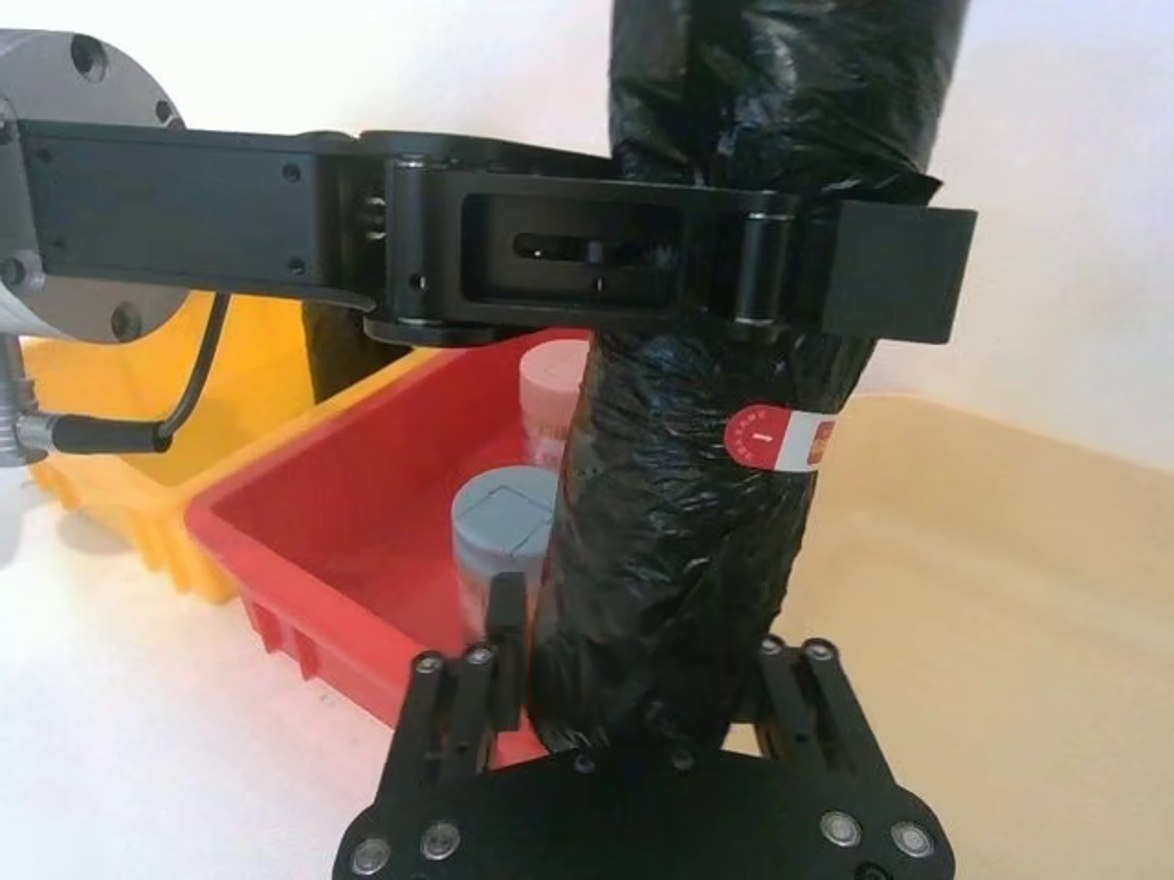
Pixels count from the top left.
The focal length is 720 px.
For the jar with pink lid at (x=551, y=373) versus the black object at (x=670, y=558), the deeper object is the jar with pink lid.
